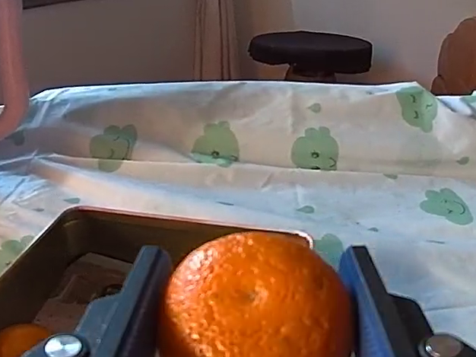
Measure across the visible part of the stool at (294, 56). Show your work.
Actual size ≈ 58.2 cm
Opposite edges: (248, 55), (372, 58)
Size in pixels = √((372 - 248)² + (58 - 55)²) = 124 px
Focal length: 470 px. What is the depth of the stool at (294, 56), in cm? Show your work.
Distance = focal length × actual size / size in pixels = 470 × 58.2 / 124 = 220.6 cm
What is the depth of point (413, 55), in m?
2.466
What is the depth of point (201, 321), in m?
0.090
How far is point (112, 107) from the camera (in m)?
0.448
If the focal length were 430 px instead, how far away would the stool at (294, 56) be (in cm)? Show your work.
Distance = focal length × actual size / size in pixels = 430 × 58.2 / 124 = 201.8 cm
